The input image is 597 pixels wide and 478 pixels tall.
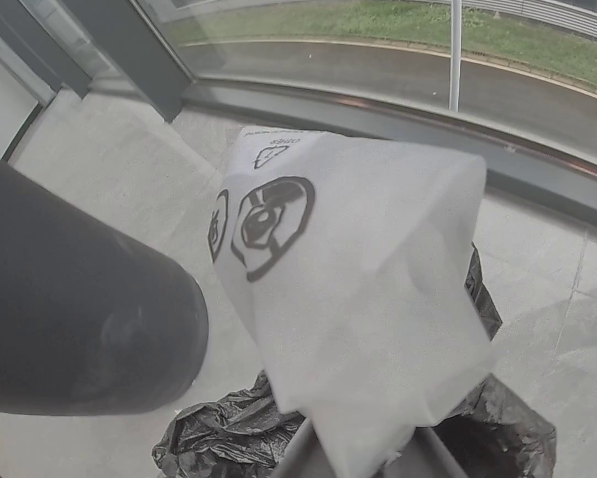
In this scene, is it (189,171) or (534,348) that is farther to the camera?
(189,171)

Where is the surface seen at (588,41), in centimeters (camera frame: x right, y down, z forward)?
(34.1, -24.8, 19.2)

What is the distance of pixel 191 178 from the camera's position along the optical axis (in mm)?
748

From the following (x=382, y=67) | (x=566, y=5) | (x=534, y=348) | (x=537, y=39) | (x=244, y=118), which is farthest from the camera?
(x=244, y=118)

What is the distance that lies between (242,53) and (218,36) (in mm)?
83

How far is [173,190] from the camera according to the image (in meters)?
0.761

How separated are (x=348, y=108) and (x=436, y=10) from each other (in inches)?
10.90

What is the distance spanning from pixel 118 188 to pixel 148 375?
28.27 inches

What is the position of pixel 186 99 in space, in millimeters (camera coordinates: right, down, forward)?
(-381, -446, 882)

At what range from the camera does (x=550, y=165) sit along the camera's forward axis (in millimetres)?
351

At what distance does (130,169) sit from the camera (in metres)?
0.915

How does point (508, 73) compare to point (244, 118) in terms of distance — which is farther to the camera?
point (244, 118)

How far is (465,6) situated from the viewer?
0.274 meters

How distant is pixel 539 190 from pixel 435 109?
0.238 metres

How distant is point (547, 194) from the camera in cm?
35.1

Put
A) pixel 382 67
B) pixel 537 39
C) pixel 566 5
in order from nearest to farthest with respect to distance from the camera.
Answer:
pixel 566 5
pixel 537 39
pixel 382 67

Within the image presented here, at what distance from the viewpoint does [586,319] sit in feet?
0.952

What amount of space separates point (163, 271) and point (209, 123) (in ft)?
1.691

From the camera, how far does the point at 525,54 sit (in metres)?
0.271

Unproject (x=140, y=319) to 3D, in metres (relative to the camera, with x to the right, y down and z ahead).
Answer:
(-0.233, 0.115, 0.398)

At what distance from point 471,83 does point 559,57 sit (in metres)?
0.148

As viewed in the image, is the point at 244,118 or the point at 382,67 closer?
the point at 382,67

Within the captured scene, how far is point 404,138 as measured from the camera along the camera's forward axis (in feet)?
1.588
